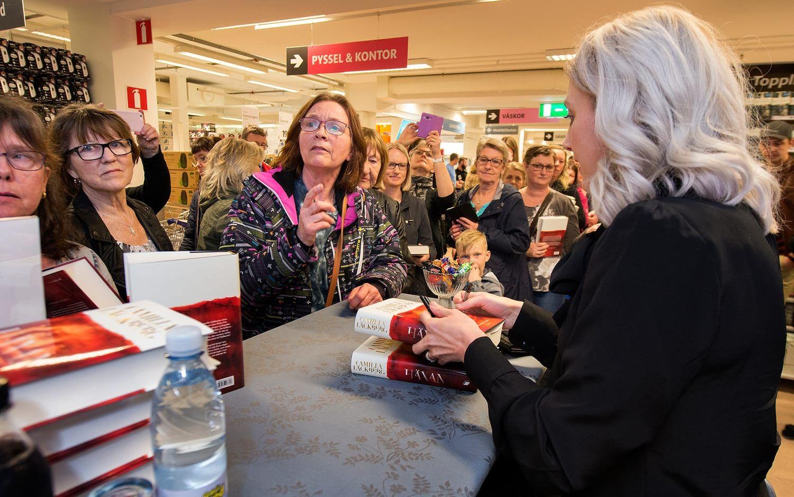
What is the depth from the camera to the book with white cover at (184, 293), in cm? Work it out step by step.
Edges: (223, 252), (224, 393)
Real size parallel to the image plane ≈ 28.4 cm
Size in the image = √((224 - 223)² + (393 - 252)²) = 141 px
Focal length ≈ 450 px
Distance from the camera = focal length · real size / size in the image = 450 · 28.4 / 141 = 90.6 cm
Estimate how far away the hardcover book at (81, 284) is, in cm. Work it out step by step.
Edges: (45, 312), (119, 297)
Real size parallel to the image plane ≈ 14.7 cm
Size in the image = √((119 - 45)² + (312 - 297)²) = 76 px
Distance from the camera = focal length · real size / size in the image = 450 · 14.7 / 76 = 87.0 cm
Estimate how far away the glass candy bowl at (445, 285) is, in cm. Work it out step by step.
Edges: (423, 274), (468, 274)
Real size parallel to the image plane ≈ 13.9 cm
Size in the image = 468 - 423 = 45 px
Distance from the camera = focal length · real size / size in the image = 450 · 13.9 / 45 = 139.0 cm
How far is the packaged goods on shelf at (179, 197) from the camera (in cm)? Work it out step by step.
Edges: (167, 204), (195, 189)
Real size parallel to the image plane ≈ 44.9 cm
Size in the image = √((195 - 167)² + (204 - 189)²) = 32 px
Distance from the camera = focal length · real size / size in the image = 450 · 44.9 / 32 = 631.4 cm
